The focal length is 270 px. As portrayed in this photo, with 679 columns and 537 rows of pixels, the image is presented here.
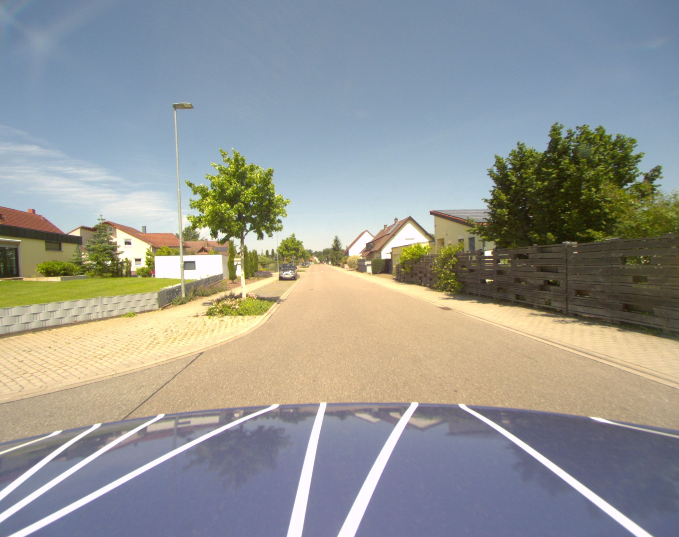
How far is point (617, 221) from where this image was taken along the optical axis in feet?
23.3

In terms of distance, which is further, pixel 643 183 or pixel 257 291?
pixel 257 291

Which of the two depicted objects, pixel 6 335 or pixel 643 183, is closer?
pixel 6 335

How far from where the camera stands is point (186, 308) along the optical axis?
10.1m

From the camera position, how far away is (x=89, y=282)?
15.5 m

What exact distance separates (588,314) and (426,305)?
449 centimetres

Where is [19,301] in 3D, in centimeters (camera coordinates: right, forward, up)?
(-1271, 993, -132)

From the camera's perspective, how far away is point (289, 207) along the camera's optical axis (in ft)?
32.2

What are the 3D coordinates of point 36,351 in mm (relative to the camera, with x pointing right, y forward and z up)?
(-6457, 5351, -1766)

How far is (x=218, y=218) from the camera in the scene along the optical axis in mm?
7847

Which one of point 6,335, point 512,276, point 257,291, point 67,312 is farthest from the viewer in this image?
point 257,291

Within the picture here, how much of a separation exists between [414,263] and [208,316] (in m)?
13.4

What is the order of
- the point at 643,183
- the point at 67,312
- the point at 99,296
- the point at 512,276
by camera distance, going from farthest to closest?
1. the point at 99,296
2. the point at 512,276
3. the point at 643,183
4. the point at 67,312

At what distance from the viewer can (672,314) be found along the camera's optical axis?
5.25 meters

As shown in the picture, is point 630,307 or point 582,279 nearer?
point 630,307

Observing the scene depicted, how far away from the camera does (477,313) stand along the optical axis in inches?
346

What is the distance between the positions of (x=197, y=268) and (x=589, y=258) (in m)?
27.3

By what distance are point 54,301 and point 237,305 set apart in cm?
853

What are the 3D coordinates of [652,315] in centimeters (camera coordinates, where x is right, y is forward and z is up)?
(610, 570, -92)

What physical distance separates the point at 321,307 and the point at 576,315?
287 inches

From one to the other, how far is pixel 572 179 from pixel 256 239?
9.56 meters

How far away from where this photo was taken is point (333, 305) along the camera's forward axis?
34.7 ft

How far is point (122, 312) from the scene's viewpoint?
7928mm
